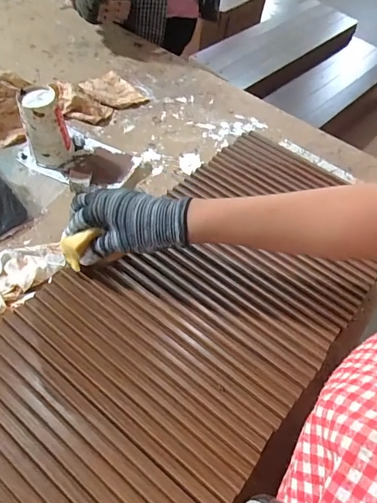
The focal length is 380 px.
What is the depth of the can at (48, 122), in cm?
67.0
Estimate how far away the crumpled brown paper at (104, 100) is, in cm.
81.0
